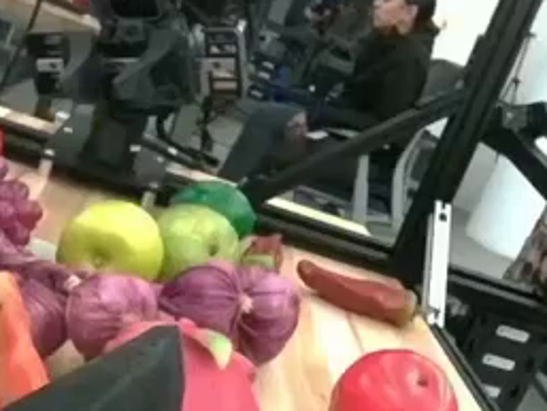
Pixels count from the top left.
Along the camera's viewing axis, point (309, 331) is 59.9 cm out.
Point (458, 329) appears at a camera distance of 87.0 cm.
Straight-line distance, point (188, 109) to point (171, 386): 50.7 cm.
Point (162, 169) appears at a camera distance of 77.5 cm.
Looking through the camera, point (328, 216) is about 89.9 cm away.
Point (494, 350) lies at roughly 88.1 cm from the camera.
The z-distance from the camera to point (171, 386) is 10.0 cm.
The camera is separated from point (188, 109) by 59.3 cm.
